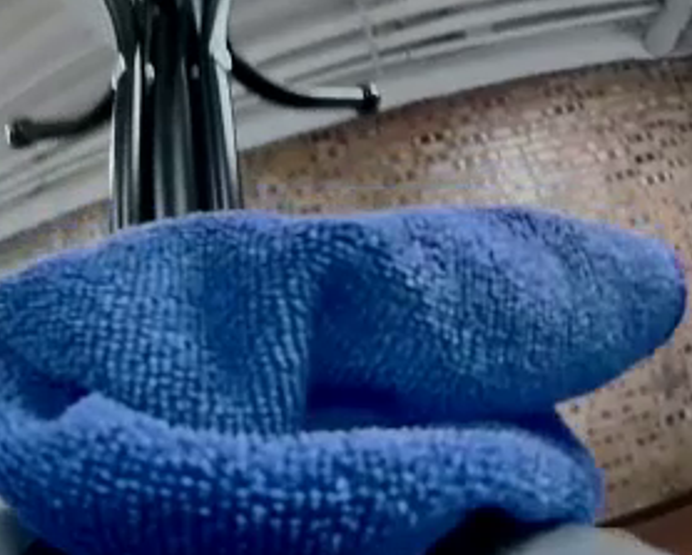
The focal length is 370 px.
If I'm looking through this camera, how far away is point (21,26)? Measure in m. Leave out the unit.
1.242

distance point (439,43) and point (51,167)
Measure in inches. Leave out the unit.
98.0

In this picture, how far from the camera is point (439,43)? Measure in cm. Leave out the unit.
171.6

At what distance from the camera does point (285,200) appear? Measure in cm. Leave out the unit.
197.9

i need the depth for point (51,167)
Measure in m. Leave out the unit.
1.958

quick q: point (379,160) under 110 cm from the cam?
No

